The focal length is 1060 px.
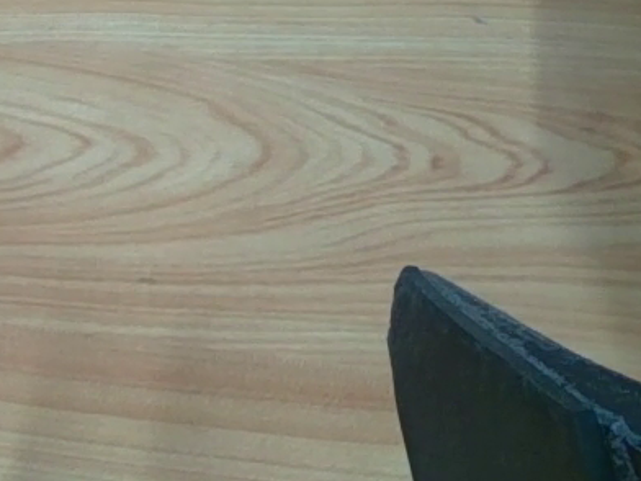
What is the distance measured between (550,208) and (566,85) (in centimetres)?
4.0

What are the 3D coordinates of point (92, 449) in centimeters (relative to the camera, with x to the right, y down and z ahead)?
(-5.3, 4.8, 24.4)

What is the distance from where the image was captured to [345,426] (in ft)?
0.82

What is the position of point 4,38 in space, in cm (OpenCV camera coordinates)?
(-9.4, -6.0, 30.3)

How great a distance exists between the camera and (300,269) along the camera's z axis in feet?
0.89

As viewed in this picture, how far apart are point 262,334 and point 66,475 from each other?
5.7cm

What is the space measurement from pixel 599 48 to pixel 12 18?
0.548 ft

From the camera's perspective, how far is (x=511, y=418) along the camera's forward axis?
0.11m

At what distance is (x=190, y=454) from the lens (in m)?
0.25

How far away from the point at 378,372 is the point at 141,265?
0.06 meters

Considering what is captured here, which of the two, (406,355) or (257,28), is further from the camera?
(257,28)

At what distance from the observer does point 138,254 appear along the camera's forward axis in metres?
0.27

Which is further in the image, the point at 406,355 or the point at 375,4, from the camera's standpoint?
the point at 375,4

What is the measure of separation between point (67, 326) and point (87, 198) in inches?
1.46

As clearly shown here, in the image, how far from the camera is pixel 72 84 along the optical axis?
29.6cm

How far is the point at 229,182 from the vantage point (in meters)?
0.28

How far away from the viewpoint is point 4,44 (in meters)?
0.30

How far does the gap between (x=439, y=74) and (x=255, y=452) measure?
0.12m

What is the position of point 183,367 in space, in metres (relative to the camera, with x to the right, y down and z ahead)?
(-0.033, 0.030, 0.256)

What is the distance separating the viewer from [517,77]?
0.992 ft
